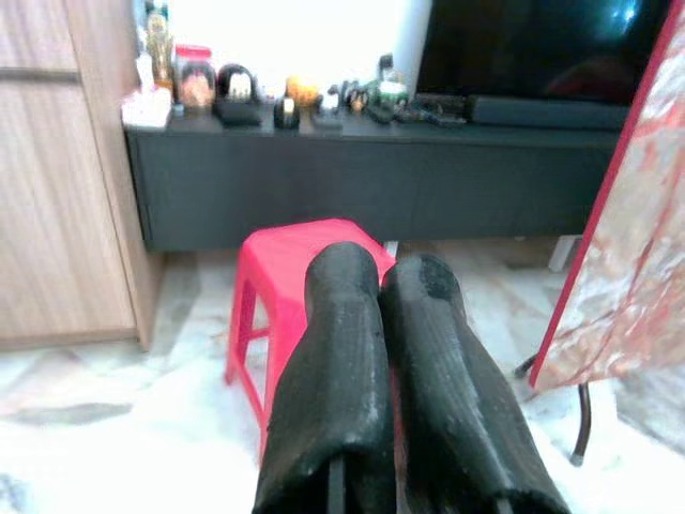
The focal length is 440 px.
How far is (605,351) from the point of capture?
0.886m

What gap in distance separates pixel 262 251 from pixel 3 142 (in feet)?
1.708

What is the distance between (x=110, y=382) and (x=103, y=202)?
1.444 feet

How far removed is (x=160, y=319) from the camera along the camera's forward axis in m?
1.227

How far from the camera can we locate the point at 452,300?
0.269 feet

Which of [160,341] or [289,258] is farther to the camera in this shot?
[160,341]

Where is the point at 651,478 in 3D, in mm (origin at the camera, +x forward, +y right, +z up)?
(1007, 715, -528)

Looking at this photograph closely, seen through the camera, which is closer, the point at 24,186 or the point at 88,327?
the point at 24,186

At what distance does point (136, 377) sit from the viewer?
1.058m

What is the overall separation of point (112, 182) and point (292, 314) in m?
0.514

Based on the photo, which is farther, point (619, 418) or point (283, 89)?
point (283, 89)

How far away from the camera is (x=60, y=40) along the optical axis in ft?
2.468

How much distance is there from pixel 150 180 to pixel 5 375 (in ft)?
1.865

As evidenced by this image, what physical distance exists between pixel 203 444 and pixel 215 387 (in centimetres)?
15.5

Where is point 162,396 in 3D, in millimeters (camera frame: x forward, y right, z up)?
(1022, -436, -342)

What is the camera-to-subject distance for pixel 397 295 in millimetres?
85

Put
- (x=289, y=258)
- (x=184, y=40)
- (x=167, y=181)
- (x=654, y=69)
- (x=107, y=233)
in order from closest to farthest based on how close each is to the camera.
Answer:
(x=654, y=69)
(x=289, y=258)
(x=107, y=233)
(x=167, y=181)
(x=184, y=40)

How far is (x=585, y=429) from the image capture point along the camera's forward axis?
0.983m

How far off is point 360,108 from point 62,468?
118.5 cm

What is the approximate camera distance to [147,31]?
1160 mm

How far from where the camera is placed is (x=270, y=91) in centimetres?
131.3

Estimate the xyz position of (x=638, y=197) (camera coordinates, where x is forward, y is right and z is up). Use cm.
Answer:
(70.3, 47.8, 9.0)

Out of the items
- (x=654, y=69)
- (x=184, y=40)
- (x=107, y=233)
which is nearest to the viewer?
(x=654, y=69)
